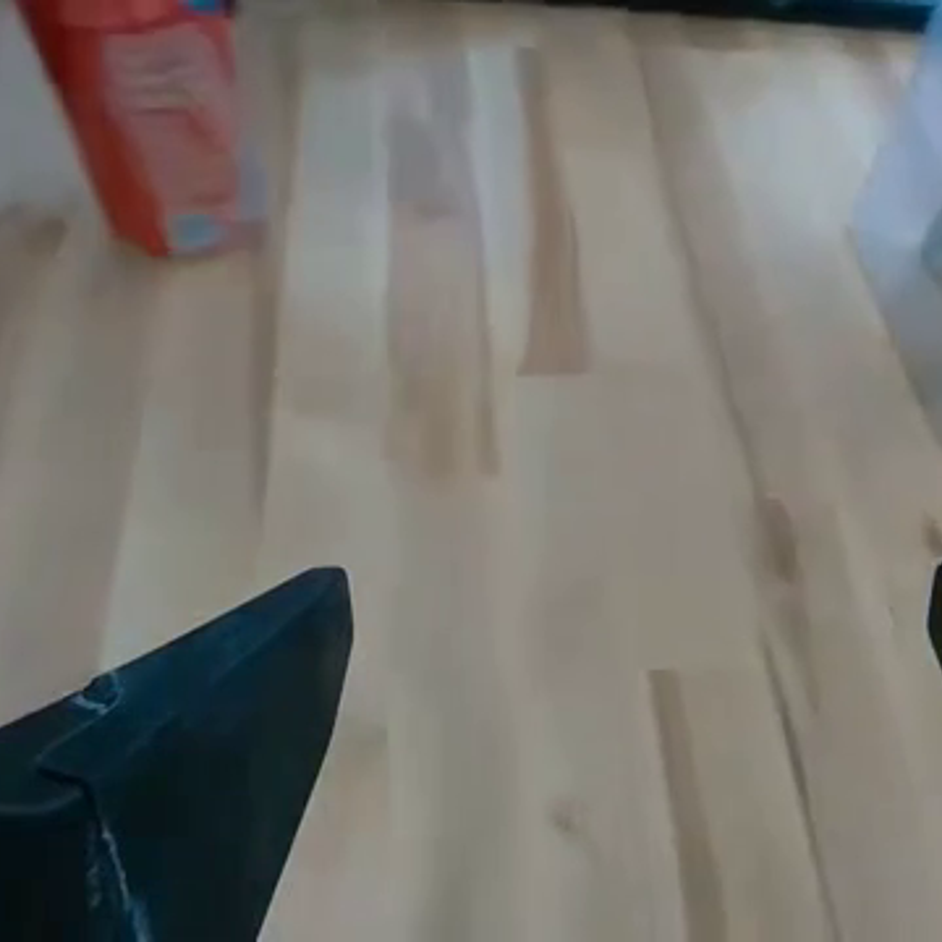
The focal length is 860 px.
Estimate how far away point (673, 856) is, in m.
0.26
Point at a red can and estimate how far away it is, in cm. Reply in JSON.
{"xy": [134, 53], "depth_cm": 28.8}
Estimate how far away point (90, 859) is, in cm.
6.0
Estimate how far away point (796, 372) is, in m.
0.38
